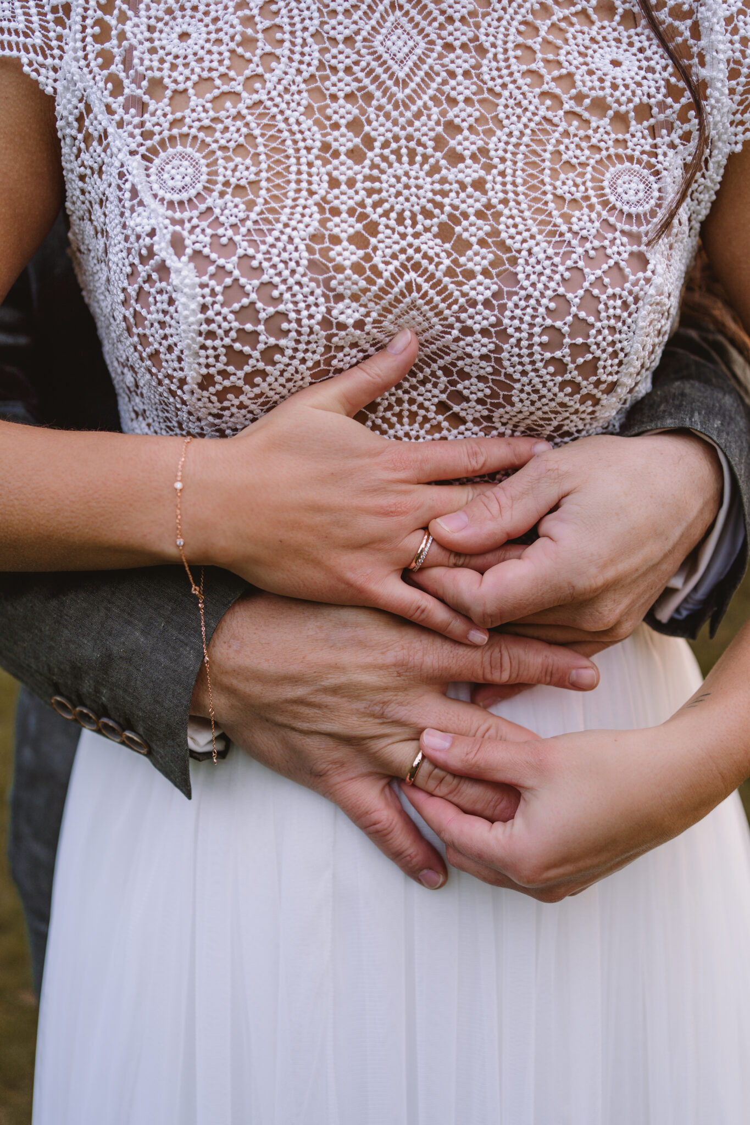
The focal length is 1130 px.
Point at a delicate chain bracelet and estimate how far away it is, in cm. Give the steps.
Position in the image: (195, 586)
Edges: (185, 438), (215, 764)
Apparent size = √((215 − 185)² + (764 − 438)²) = 327 px
True size ≈ 15.3 cm
Depth = focal length × true size ÷ apparent size = 1130 × 15.3 ÷ 327 = 52.9 cm
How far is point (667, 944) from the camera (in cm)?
55.5
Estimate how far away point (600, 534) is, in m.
0.511
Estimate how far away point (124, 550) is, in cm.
51.4
